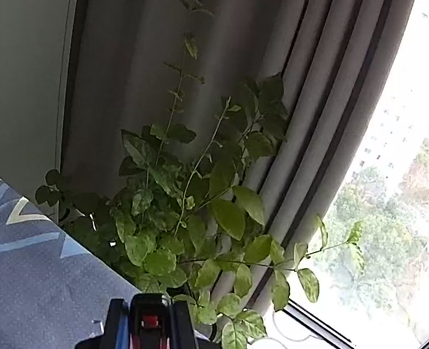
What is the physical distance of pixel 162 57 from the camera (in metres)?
0.718

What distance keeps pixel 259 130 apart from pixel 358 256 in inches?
12.23

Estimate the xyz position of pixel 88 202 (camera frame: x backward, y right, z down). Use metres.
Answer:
(-0.647, -0.236, 0.051)

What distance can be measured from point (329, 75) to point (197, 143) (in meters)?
0.282

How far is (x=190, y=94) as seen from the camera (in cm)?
68.7

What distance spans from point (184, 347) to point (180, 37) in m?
0.681

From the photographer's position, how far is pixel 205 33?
0.643 metres

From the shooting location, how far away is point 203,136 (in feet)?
2.324

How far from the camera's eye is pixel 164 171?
52.3 cm

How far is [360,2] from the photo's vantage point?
1.691 ft

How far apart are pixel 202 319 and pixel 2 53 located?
0.626 meters

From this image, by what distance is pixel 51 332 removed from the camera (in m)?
0.246

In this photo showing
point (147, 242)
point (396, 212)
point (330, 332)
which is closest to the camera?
point (147, 242)

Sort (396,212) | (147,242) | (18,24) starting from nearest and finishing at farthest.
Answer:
(147,242) < (18,24) < (396,212)

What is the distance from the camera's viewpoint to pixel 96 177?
0.947 m

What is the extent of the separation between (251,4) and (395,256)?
2.180 feet

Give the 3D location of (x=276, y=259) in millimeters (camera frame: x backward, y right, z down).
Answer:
(-644, 118, 153)

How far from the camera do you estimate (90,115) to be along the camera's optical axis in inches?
34.54

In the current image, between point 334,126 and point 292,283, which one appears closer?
point 334,126

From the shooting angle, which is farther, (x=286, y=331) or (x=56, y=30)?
(x=286, y=331)

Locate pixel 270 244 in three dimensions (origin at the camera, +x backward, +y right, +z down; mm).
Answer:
(-645, 106, 124)

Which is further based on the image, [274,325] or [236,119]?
[274,325]

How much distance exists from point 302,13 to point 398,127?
0.311 meters
